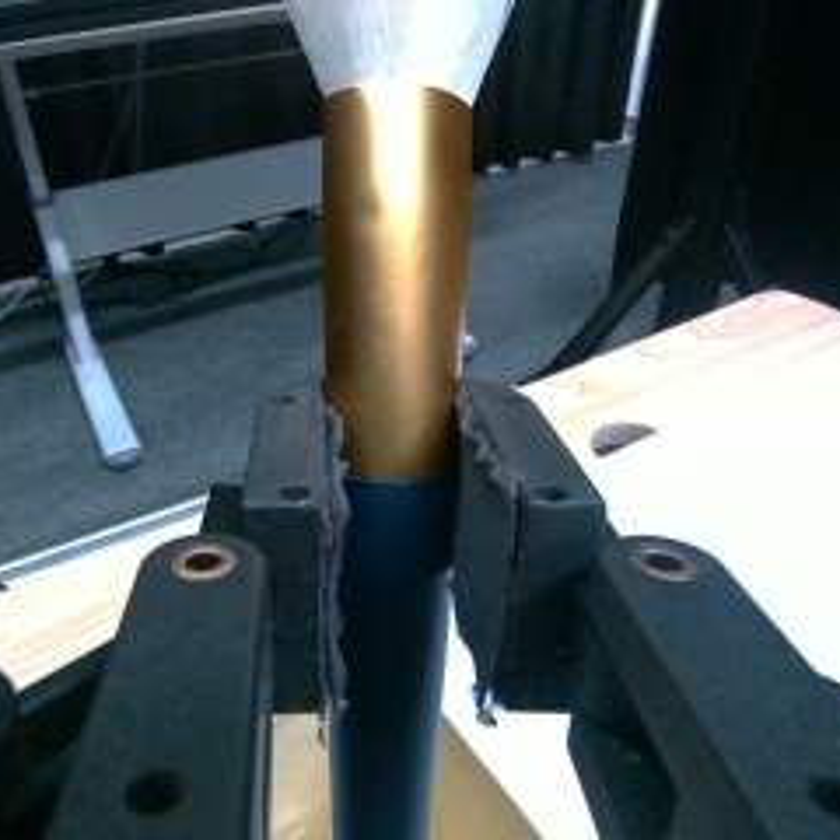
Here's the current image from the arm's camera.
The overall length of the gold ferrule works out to 4.6 cm.
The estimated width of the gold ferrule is 1.6 cm.
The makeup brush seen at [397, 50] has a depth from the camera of 8.7 cm.
